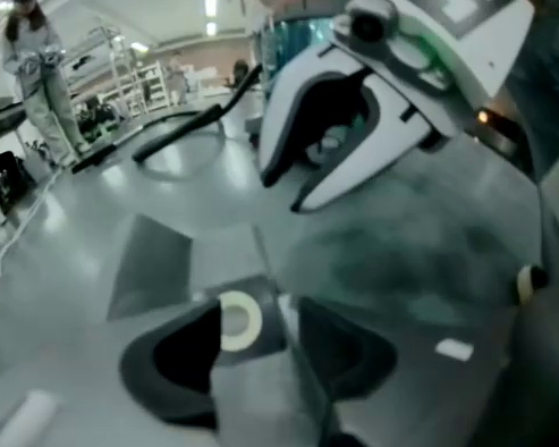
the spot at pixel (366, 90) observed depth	105 mm
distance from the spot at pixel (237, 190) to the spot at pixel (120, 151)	830 mm
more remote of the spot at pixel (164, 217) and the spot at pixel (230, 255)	the spot at pixel (164, 217)
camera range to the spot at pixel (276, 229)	263 mm
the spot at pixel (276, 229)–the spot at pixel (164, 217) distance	216 mm
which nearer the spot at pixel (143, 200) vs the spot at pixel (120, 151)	the spot at pixel (143, 200)
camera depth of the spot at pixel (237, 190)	341 mm
